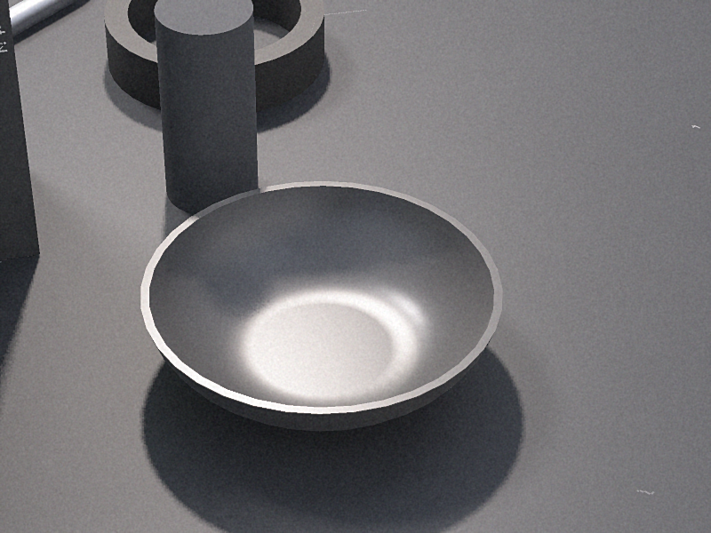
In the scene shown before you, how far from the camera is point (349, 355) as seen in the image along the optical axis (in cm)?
65.7

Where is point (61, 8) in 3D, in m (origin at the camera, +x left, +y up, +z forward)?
(0.135, 0.119, 0.842)

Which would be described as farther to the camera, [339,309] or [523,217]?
[523,217]

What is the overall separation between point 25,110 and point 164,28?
0.417 ft

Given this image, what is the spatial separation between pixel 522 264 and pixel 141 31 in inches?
8.96

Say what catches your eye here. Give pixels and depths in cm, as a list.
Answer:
- cylinder (207, 99): 69.2 cm

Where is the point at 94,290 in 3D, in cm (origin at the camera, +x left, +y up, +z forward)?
(9.8, -0.9, 69.1)

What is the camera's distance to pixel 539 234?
2.361 ft

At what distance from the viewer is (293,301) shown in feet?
2.232

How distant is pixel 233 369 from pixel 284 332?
0.027m

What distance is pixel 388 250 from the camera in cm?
68.8

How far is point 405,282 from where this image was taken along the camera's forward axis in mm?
682

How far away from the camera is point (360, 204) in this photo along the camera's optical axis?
69.1 cm

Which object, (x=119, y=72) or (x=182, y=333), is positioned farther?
(x=119, y=72)

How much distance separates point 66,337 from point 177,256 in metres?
0.051

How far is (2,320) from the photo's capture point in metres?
0.677

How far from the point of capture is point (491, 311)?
63.6cm

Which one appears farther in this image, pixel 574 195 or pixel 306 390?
pixel 574 195
